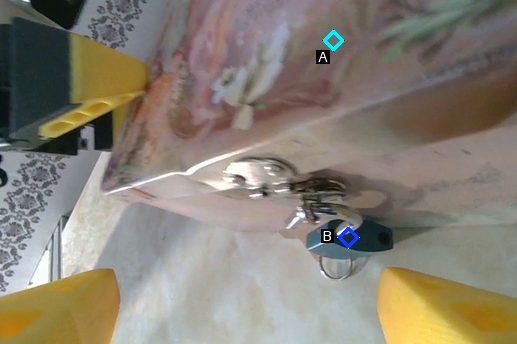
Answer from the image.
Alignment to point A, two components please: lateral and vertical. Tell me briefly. Move 1.8 cm right and 6.3 cm up.
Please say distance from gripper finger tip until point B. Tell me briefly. The fingertips are 4.4 cm from point B.
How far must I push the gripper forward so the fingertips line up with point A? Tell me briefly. Approx. 0.6 cm.
